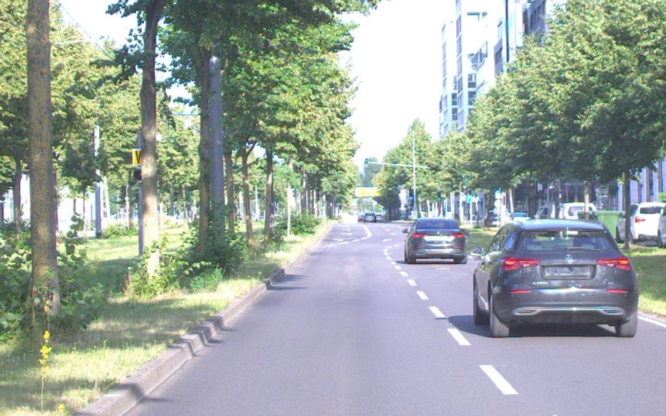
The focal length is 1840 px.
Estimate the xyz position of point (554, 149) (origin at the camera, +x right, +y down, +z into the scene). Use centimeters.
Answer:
(842, -222, 6969)

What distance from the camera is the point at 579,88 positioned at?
187 ft

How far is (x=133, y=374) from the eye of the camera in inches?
595

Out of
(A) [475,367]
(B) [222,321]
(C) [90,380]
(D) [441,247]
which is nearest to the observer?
(C) [90,380]

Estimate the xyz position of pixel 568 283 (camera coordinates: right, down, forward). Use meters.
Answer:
(2.69, 0.86, 20.96)

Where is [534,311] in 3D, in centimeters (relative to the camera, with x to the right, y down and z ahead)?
(232, 119, 2114)

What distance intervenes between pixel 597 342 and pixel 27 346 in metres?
6.72

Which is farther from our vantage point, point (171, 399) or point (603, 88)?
point (603, 88)

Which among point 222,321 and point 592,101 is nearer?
point 222,321

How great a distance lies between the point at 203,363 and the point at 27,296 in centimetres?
199

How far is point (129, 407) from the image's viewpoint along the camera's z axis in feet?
43.5

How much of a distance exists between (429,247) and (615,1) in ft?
33.6

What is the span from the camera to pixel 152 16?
97.4 ft

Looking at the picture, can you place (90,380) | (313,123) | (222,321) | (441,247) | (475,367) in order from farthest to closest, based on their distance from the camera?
(313,123), (441,247), (222,321), (475,367), (90,380)

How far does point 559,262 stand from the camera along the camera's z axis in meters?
21.1

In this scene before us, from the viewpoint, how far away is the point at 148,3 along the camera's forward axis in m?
28.4

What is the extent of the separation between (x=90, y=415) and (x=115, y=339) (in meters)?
6.47

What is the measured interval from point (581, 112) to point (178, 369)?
41587mm

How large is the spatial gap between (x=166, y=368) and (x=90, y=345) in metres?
2.44

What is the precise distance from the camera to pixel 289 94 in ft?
159

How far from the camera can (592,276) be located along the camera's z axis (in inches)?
822

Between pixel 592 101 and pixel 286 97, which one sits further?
pixel 592 101

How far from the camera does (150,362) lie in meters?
16.4
